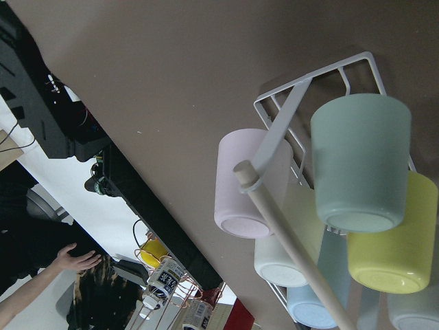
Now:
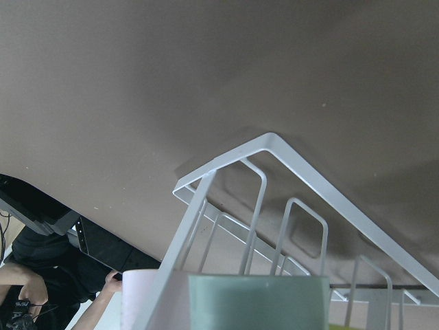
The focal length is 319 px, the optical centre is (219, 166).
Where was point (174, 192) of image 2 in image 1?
[255, 103]
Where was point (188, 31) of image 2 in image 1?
out of view
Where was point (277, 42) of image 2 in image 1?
out of view
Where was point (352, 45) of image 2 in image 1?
out of view
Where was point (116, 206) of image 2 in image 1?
[168, 129]
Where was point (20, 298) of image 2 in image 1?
out of view
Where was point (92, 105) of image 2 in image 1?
[227, 12]
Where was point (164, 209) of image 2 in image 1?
[221, 132]
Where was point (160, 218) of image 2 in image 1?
[208, 145]
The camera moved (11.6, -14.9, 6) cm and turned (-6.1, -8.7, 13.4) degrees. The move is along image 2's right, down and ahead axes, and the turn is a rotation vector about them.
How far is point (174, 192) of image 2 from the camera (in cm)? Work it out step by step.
Same point in image 1: (255, 103)
Lens distortion: small
With the camera's turn undone = (255, 103) rotated by (6.1, 8.7, -13.4) degrees = (286, 52)
Disparity in y = 52 - 192 = -140 px
Pixels from centre = 52 - 166 = -114 px
Depth = (focal length * move down - pixels from centre * move ahead) / disparity = (319 * (-14.9) - (-114) * 6) / (-140) = (-4753.1 - (-684)) / (-140) = -4069.1 / (-140) = 29.1 cm
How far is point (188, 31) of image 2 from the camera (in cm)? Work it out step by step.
Same point in image 1: out of view, so can't triangulate
Estimated depth: about 16.4 cm
